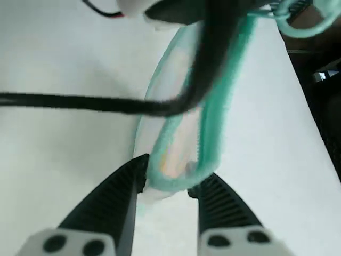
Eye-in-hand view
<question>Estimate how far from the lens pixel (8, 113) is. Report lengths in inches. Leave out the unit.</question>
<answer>9.4</answer>
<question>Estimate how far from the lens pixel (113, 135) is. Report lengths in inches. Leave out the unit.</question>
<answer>10.9</answer>
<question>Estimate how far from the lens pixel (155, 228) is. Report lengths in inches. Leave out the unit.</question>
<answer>10.7</answer>
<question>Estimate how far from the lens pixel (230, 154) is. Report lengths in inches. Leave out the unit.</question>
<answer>13.4</answer>
